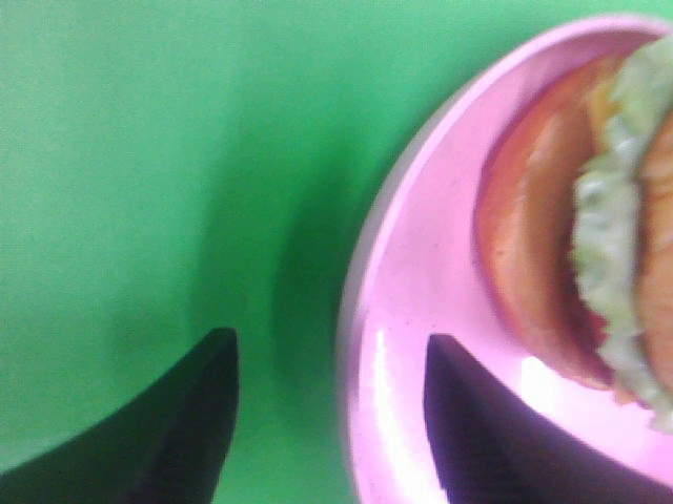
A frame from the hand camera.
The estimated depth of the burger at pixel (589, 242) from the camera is 13.3 cm.
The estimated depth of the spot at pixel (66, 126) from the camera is 11.6 cm.
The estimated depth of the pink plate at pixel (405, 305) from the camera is 14.5 cm.
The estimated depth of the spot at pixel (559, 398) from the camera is 17.5 cm.
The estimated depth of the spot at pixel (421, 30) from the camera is 15.0 cm.
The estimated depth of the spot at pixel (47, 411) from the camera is 11.9 cm.
